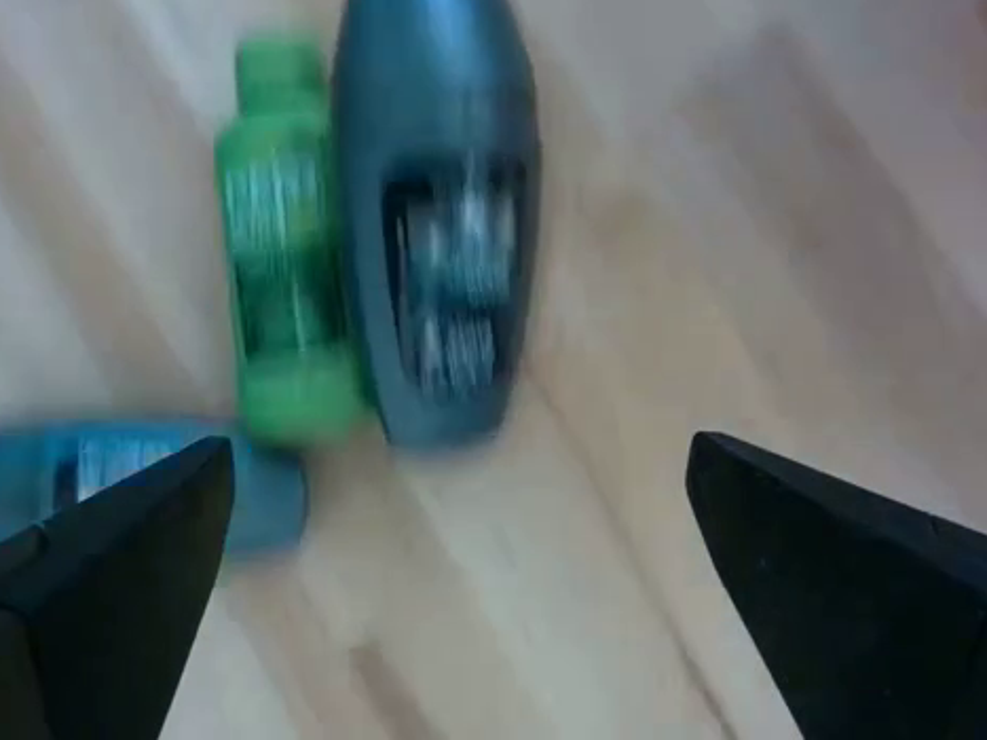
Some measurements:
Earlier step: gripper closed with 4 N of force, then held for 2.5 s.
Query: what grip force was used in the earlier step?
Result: 4 N
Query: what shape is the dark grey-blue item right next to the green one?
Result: Long oval, tapered towards the ends
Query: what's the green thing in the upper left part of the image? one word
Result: Bottle
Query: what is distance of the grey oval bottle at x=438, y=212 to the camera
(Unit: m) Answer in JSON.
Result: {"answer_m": 0.140}
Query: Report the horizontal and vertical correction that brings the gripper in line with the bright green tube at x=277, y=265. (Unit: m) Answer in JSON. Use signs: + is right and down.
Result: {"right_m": -0.044, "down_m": -0.019}
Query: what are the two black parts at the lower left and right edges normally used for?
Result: They're gripper fingers, used to grasp and hold objects.
